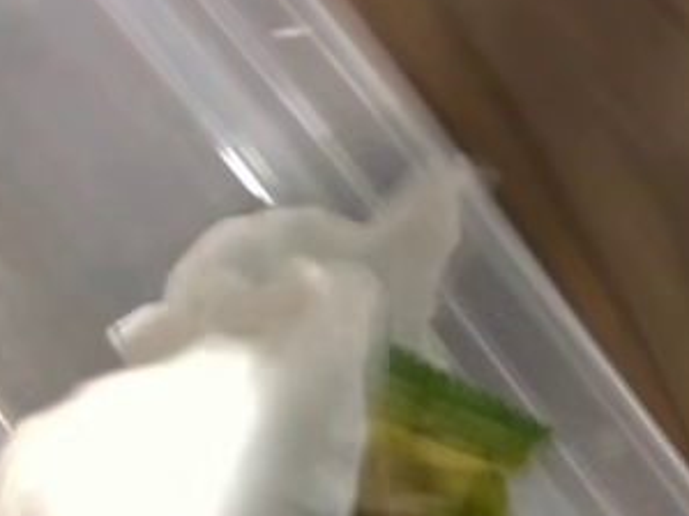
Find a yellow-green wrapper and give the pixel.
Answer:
(448,510)
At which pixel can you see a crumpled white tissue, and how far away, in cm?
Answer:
(162,487), 7.4cm
